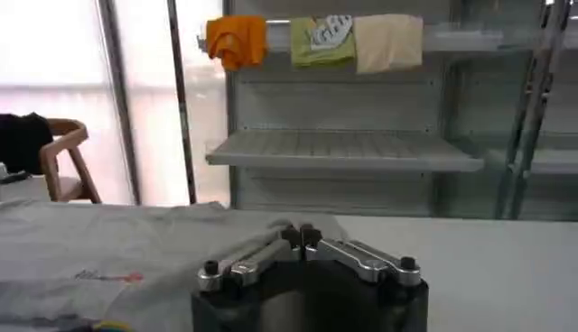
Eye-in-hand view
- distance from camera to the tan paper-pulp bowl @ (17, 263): not found
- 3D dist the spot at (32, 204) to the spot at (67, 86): 1558 millimetres
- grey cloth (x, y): (108, 257)
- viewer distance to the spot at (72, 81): 1670 millimetres
